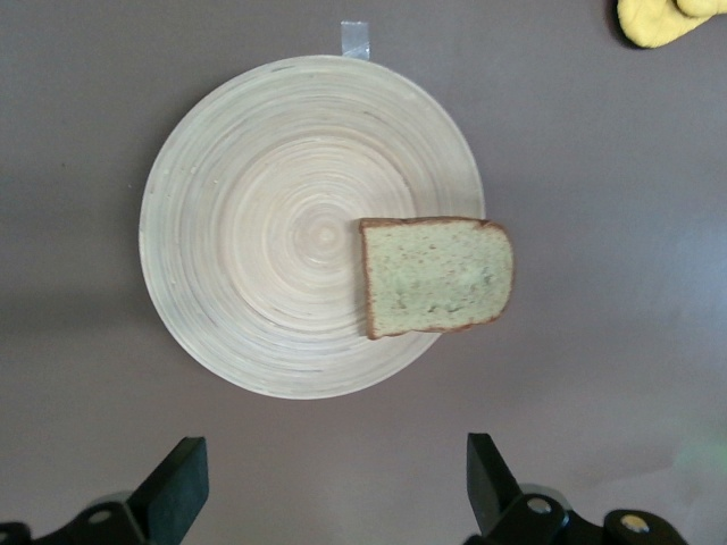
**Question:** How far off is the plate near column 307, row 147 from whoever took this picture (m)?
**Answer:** 0.370

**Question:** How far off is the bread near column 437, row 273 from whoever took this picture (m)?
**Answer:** 0.408

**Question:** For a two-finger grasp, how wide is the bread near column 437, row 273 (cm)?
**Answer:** 13.9

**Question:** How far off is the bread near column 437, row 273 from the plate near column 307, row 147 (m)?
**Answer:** 0.161

